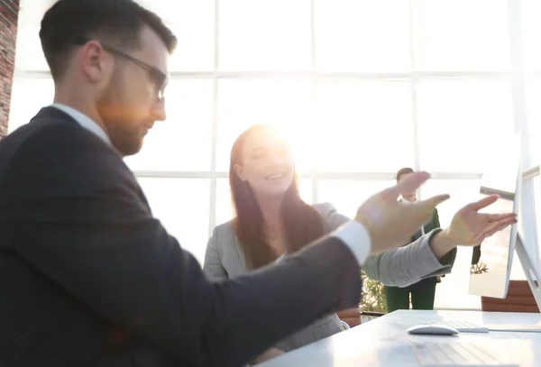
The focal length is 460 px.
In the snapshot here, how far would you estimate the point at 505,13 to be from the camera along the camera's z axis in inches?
226

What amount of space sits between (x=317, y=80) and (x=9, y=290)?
539 centimetres

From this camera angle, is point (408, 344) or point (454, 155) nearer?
point (408, 344)

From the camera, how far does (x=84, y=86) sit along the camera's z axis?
0.73 m

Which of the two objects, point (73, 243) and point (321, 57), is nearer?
point (73, 243)

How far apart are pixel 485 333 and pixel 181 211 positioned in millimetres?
4728

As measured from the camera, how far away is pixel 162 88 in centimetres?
82

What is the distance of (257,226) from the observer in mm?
1838

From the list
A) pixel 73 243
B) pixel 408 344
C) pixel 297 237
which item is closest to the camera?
pixel 73 243

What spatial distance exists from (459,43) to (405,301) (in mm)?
3341

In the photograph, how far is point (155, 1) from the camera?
572cm

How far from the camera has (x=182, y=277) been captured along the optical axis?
526 millimetres

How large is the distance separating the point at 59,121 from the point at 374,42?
5595 mm

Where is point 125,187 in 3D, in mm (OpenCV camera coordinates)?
(-172, 4, 554)

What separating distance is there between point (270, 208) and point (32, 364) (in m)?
1.42

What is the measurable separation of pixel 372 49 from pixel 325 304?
5.55 meters

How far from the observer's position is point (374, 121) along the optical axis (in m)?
5.55

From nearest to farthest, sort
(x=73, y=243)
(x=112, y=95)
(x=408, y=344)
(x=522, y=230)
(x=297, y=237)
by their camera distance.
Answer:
(x=73, y=243)
(x=112, y=95)
(x=408, y=344)
(x=297, y=237)
(x=522, y=230)

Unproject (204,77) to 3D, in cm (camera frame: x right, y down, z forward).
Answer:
(-82, -131, 573)

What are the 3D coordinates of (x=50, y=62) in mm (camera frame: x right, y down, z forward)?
(-377, -208, 799)

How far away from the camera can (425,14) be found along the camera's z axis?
5.70 meters

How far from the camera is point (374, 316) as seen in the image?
10.8ft
